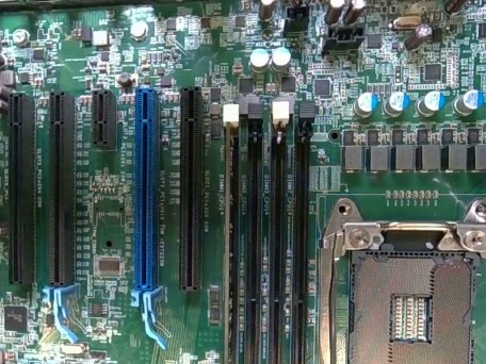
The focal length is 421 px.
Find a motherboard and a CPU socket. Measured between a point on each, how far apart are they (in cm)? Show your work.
Motherboard: pixel (118, 234), depth ≈ 19.9 cm
CPU socket: pixel (412, 314), depth ≈ 18.1 cm
Gap across the image ≈ 13.5 cm
Depth gap = 19.9 - 18.1 = 1.8 cm
Total distance = √(gap across the image² + depth gap²) = √(13.5² + 1.8²) = 13.6 cm
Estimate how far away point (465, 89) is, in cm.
17.7
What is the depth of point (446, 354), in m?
0.18
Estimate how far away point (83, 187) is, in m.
0.20
